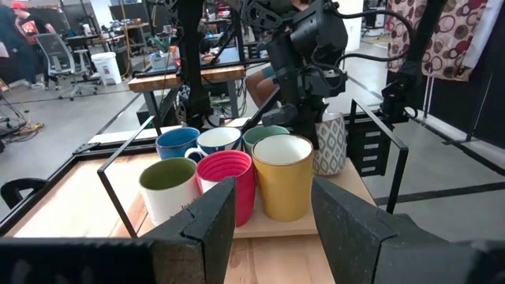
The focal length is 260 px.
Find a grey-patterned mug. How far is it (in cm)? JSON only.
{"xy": [330, 156], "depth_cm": 47.6}
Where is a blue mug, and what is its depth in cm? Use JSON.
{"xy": [169, 142], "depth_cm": 51.0}
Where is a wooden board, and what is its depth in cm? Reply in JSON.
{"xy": [216, 75], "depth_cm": 170.2}
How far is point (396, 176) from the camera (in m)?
0.34
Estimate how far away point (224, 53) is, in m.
2.09
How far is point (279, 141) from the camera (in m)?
0.41
